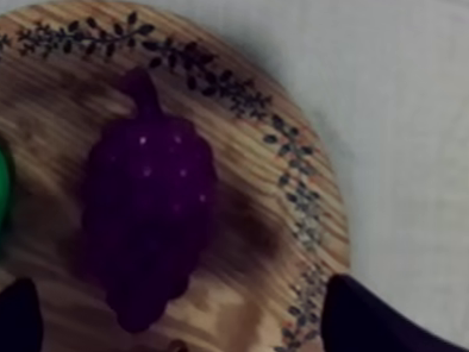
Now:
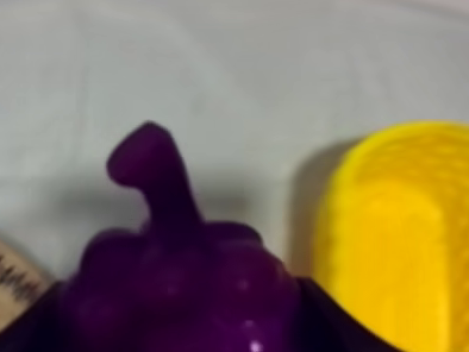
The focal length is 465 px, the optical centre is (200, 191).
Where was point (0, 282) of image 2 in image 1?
[206, 93]
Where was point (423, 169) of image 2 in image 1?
out of view
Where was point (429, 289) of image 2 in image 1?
out of view
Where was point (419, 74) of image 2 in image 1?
out of view
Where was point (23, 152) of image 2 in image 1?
out of view
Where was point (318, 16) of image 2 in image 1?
out of view
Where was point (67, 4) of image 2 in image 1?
out of view
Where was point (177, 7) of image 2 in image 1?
out of view
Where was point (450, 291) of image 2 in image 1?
out of view
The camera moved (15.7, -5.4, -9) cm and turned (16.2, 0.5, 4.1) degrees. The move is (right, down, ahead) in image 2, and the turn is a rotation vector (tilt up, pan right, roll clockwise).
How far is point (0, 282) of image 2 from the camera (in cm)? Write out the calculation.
Match in image 1: (206, 93)
Lens distortion: too large to triangulate
Estimated depth ≈ 33.6 cm
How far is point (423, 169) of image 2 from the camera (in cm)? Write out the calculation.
Match in image 1: out of view, so can't triangulate
Estimated depth ≈ 35.0 cm
